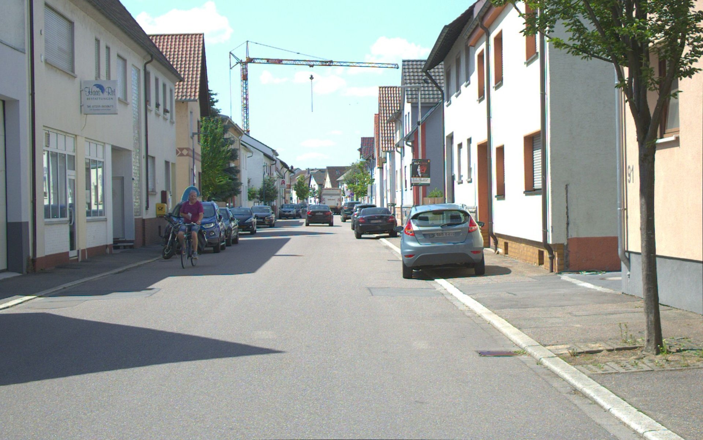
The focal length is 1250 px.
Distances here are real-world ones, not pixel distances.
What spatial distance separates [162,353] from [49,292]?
32.7 ft

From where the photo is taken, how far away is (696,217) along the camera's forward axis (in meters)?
15.6

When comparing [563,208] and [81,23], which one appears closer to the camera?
[563,208]

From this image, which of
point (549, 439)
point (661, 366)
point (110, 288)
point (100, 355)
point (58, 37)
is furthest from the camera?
point (58, 37)

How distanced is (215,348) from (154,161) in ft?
106

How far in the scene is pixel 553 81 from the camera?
24.4 meters

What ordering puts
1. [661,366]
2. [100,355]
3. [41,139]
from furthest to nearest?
[41,139] > [100,355] > [661,366]

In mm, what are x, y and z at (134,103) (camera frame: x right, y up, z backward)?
(-6940, 3600, -40502)

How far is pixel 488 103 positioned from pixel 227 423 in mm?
29860

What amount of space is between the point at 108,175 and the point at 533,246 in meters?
13.6

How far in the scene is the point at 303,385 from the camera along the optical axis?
10.6 metres

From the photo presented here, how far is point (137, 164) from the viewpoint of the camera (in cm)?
4260

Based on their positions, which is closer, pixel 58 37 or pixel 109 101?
pixel 58 37

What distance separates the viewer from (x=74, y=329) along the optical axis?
50.9 ft

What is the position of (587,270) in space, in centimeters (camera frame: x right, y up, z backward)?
(459, -106, -2411)

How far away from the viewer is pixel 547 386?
1057cm

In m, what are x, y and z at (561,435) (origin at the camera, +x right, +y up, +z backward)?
(1.43, -1.47, -8.44)

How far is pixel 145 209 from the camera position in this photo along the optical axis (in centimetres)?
4269

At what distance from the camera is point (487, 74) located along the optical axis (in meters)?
37.5

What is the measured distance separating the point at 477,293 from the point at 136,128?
22530 millimetres

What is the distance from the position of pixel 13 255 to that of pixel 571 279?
38.5 feet

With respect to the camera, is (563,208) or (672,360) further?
(563,208)

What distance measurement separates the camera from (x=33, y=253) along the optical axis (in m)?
27.0
